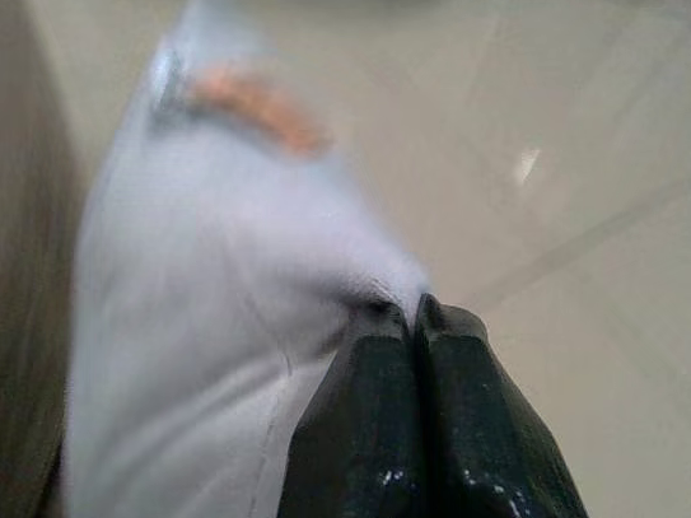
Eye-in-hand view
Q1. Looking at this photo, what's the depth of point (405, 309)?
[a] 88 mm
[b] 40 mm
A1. a

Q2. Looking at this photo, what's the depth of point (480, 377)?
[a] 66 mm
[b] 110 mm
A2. a

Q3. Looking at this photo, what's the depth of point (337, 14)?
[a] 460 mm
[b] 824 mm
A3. b

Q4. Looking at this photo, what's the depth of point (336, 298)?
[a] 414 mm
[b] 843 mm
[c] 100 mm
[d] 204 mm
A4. c

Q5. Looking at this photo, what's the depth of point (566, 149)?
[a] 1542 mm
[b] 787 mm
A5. b

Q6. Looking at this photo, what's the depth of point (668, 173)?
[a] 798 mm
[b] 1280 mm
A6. a

